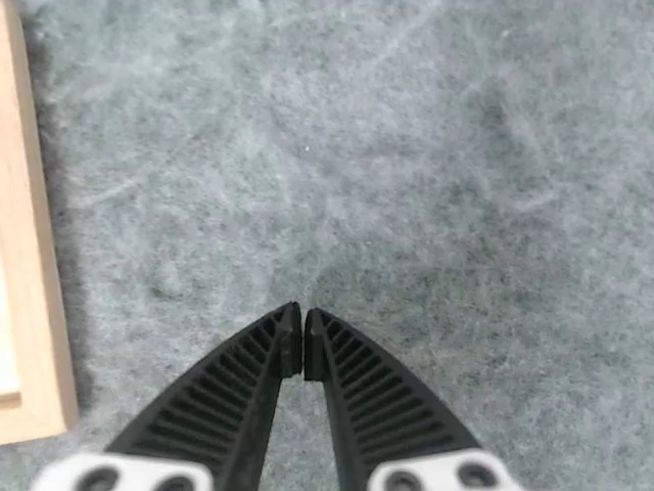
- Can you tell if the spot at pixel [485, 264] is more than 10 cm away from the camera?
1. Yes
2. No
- 1.
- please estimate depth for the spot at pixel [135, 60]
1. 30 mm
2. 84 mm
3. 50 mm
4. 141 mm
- 4.
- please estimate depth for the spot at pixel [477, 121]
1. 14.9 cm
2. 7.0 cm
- 1.
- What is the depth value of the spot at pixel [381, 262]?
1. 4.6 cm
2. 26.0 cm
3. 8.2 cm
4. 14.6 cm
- 4.
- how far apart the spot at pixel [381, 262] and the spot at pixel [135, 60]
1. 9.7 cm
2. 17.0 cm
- 1.
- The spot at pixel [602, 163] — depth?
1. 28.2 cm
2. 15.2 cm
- 2.
